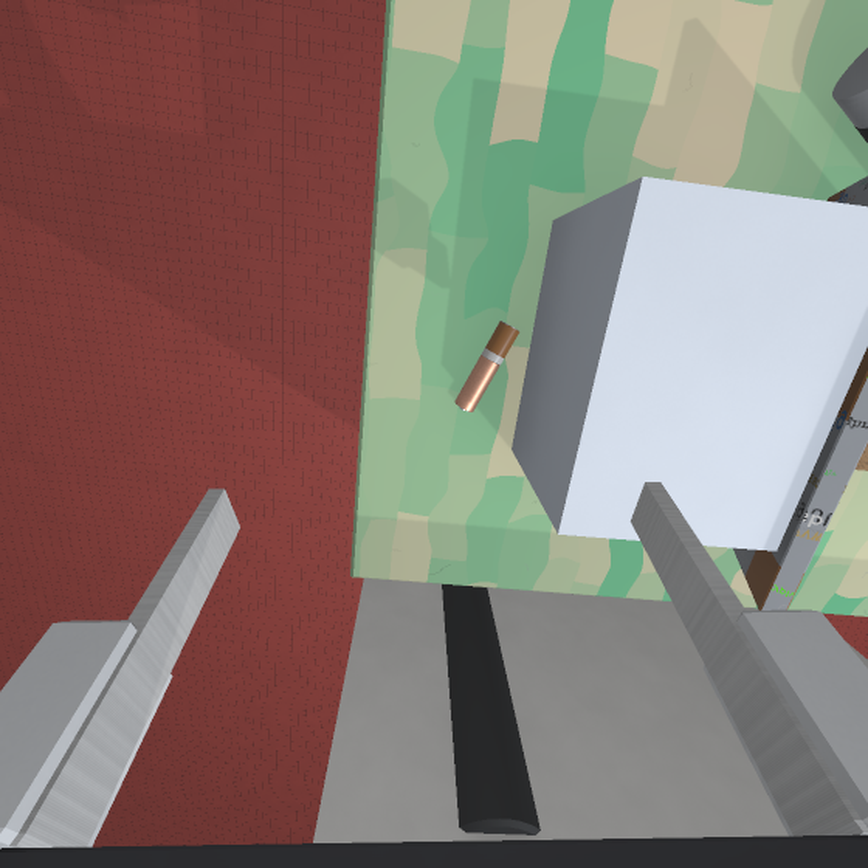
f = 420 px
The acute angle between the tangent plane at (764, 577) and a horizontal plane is 65°.
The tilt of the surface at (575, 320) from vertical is 0°.
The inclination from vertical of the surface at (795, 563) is 64°.
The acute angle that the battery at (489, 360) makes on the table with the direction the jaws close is 61°.
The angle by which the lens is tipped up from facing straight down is 20°.
